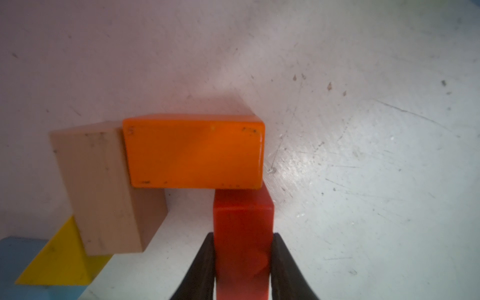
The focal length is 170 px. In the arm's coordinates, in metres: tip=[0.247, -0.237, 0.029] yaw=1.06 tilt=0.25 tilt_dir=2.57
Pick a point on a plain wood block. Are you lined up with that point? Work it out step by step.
Plain wood block: pixel (119, 213)
Where the gripper would land: (241, 242)
Offset right in the picture ≈ -0.058 m
Offset up in the picture ≈ 0.025 m
Picture right, in the arm's axes = (cos(yaw), sin(yaw)) = (cos(1.06), sin(1.06)) = (0.489, 0.872)
Picture up, in the arm's axes = (-sin(yaw), cos(yaw)) = (-0.872, 0.489)
Move = offset right * picture right + offset up * picture up = -0.058 * (0.489, 0.872) + 0.025 * (-0.872, 0.489) = (-0.050, -0.038) m
New position = tip + move = (0.247, -0.237) + (-0.050, -0.038) = (0.197, -0.275) m
Length of the move = sqrt((-0.050)^2 + (-0.038)^2) = 0.063 m
Lined up (within 0.02 m)? 0.063 >= 0.02, so no
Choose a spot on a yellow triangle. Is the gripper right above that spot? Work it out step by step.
Yellow triangle: pixel (60, 266)
Where the gripper would land: (241, 242)
Offset right in the picture ≈ -0.094 m
Offset up in the picture ≈ -0.004 m
Picture right, in the arm's axes = (cos(yaw), sin(yaw)) = (cos(1.06), sin(1.06)) = (0.489, 0.872)
Picture up, in the arm's axes = (-sin(yaw), cos(yaw)) = (-0.872, 0.489)
Move = offset right * picture right + offset up * picture up = -0.094 * (0.489, 0.872) + (-0.004) * (-0.872, 0.489) = (-0.042, -0.084) m
New position = tip + move = (0.247, -0.237) + (-0.042, -0.084) = (0.205, -0.321) m
Length of the move = sqrt((-0.042)^2 + (-0.084)^2) = 0.094 m
Lined up (within 0.02 m)? 0.094 >= 0.02, so no
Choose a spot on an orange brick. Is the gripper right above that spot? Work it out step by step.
Orange brick: pixel (187, 151)
Where the gripper would land: (241, 242)
Offset right in the picture ≈ -0.023 m
Offset up in the picture ≈ 0.053 m
Picture right, in the arm's axes = (cos(yaw), sin(yaw)) = (cos(1.06), sin(1.06)) = (0.489, 0.872)
Picture up, in the arm's axes = (-sin(yaw), cos(yaw)) = (-0.872, 0.489)
Move = offset right * picture right + offset up * picture up = -0.023 * (0.489, 0.872) + 0.053 * (-0.872, 0.489) = (-0.057, 0.006) m
New position = tip + move = (0.247, -0.237) + (-0.057, 0.006) = (0.190, -0.231) m
Length of the move = sqrt((-0.057)^2 + 0.006^2) = 0.057 m
Lined up (within 0.02 m)? 0.057 >= 0.02, so no
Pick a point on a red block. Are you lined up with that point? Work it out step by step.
Red block: pixel (242, 207)
Where the gripper would land: (241, 242)
Offset right in the picture ≈ 0.000 m
Offset up in the picture ≈ 0.029 m
Picture right, in the arm's axes = (cos(yaw), sin(yaw)) = (cos(1.06), sin(1.06)) = (0.489, 0.872)
Picture up, in the arm's axes = (-sin(yaw), cos(yaw)) = (-0.872, 0.489)
Move = offset right * picture right + offset up * picture up = 0.000 * (0.489, 0.872) + 0.029 * (-0.872, 0.489) = (-0.025, 0.014) m
New position = tip + move = (0.247, -0.237) + (-0.025, 0.014) = (0.222, -0.223) m
Length of the move = sqrt((-0.025)^2 + 0.014^2) = 0.029 m
Lined up (within 0.02 m)? 0.029 >= 0.02, so no
